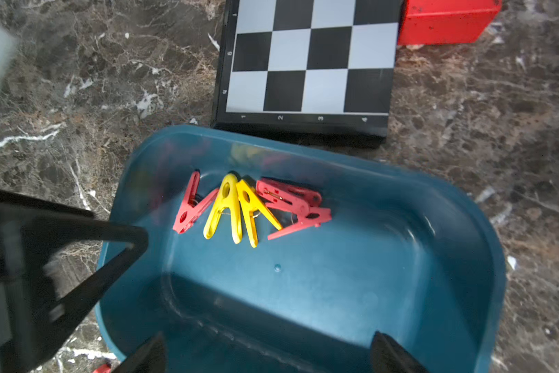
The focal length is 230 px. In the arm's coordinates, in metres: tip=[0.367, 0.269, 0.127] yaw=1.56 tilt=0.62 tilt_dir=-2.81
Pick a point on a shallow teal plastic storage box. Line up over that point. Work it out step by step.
Shallow teal plastic storage box: at (496, 272)
Going straight down, the gripper lands at: (295, 291)
Gap right in the picture ≈ 0.108 m
Gap up in the picture ≈ 0.026 m
Picture right, in the arm's axes = (cos(yaw), sin(yaw)) = (cos(1.56), sin(1.56)) = (0.011, 1.000)
Picture up, in the arm's axes = (-sin(yaw), cos(yaw)) = (-1.000, 0.011)
Move = gap right × picture right + gap up × picture up = 0.108 × (0.011, 1.000) + 0.026 × (-1.000, 0.011) = (-0.025, 0.108) m
Target = tip + move = (0.367, 0.269) + (-0.025, 0.108) = (0.342, 0.377) m
Distance to move = √((-0.025)² + 0.108²) = 0.111 m
Lined up before moving (within 0.02 m)? 0.111 ≥ 0.02, so no
